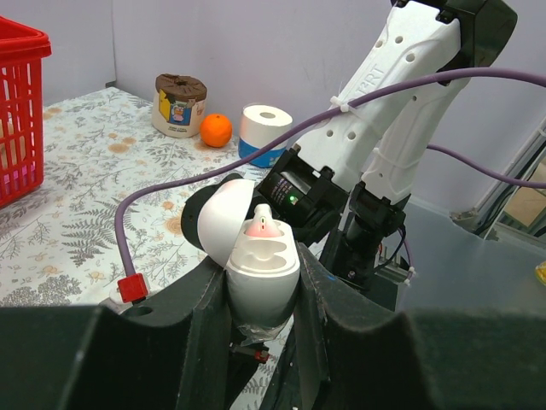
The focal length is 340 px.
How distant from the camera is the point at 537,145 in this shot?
0.653 m

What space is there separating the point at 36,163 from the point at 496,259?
0.886 meters

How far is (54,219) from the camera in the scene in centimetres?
51.0

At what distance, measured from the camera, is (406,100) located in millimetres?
332

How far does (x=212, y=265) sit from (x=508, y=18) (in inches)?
15.06

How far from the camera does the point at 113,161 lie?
0.659 metres

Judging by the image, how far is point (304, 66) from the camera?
0.764 meters

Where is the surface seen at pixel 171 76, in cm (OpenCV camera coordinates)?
(-22.0, -30.4, 77.1)

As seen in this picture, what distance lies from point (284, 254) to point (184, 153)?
2.221 ft

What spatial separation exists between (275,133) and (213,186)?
0.468 meters

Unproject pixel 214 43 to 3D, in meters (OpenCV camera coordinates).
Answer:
(-0.126, -0.402, 0.812)

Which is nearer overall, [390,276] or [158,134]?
[390,276]

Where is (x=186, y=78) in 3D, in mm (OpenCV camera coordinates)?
(-189, -306, 787)

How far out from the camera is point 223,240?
0.367ft

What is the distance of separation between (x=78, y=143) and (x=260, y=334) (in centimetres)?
69.9

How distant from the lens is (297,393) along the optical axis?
0.392 meters

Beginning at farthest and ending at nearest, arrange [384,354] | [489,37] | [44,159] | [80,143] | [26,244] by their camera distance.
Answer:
[80,143] → [44,159] → [26,244] → [489,37] → [384,354]

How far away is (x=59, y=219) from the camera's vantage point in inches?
20.18

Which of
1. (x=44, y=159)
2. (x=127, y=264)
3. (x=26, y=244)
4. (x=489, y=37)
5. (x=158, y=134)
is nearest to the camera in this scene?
(x=127, y=264)

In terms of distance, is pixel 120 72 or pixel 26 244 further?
pixel 120 72

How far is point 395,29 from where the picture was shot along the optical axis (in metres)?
0.308

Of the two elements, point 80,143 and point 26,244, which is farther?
point 80,143

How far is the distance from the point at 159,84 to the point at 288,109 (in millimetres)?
306
